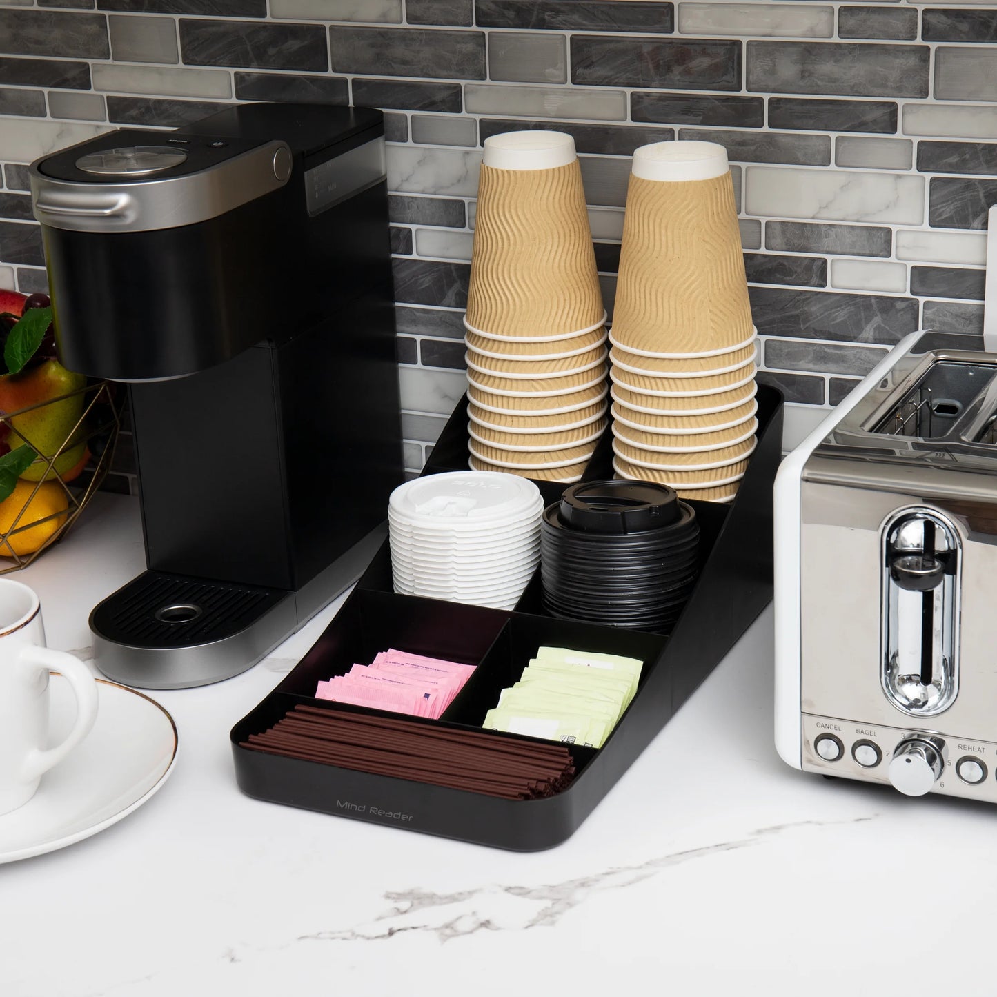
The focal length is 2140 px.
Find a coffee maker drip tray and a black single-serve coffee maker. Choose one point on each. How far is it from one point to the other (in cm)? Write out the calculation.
Coffee maker drip tray: pixel (188, 629), depth ≈ 125.3 cm
Black single-serve coffee maker: pixel (234, 367), depth ≈ 125.1 cm
Offset in the image plane ≈ 15.6 cm
Depth offset = 125.3 - 125.1 = 0.2 cm
Straight-line distance = √(offset in the image plane² + depth offset²) = √(15.6² + 0.2²) = 15.6 cm
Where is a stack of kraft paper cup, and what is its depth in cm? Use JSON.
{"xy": [684, 327], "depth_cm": 123.1}
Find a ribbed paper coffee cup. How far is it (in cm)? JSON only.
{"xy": [681, 252], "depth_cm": 122.1}
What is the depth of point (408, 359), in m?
1.43
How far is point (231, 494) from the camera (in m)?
1.28
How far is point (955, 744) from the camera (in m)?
1.07
